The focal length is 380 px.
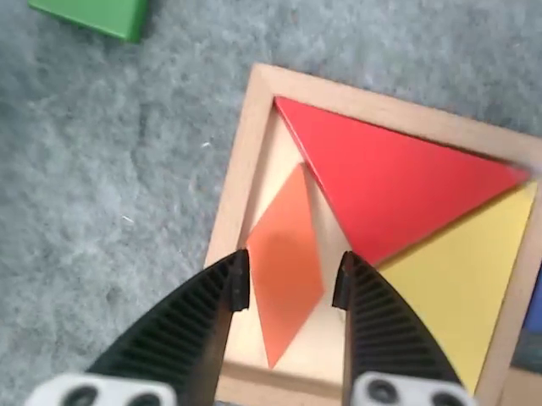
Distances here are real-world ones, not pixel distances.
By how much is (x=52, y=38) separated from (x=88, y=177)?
50 millimetres

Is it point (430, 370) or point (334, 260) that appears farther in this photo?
point (334, 260)

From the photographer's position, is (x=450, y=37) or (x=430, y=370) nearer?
(x=430, y=370)

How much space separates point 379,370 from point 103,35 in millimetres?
138

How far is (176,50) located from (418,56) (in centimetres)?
8.9

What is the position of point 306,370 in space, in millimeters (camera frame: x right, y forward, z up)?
(11, 150, -65)

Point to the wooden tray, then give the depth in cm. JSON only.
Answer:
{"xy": [231, 203], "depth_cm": 13.6}

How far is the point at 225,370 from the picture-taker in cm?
14.6

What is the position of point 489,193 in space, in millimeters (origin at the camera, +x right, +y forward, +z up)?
(76, 139, 4)

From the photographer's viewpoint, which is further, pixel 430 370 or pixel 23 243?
pixel 23 243

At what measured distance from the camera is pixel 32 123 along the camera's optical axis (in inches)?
5.43

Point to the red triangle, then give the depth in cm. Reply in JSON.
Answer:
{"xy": [399, 185], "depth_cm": 13.7}

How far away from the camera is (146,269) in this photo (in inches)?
5.73

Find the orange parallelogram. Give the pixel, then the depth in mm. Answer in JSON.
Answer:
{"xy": [284, 263], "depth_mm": 138}

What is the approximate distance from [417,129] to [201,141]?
0.257ft

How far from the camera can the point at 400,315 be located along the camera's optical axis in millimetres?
98

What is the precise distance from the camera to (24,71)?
0.14 metres

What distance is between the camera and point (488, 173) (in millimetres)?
139

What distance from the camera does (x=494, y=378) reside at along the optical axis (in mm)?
148

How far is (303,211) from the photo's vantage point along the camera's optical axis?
0.14 meters
